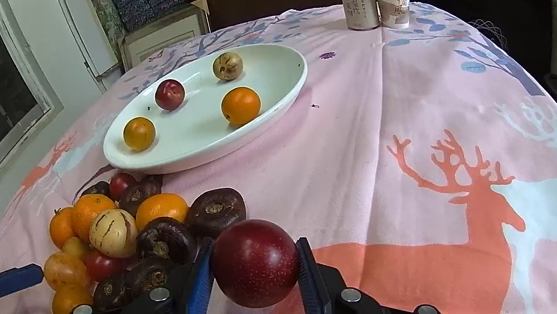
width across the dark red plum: 0.035 meters
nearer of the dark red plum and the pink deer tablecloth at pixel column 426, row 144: the dark red plum
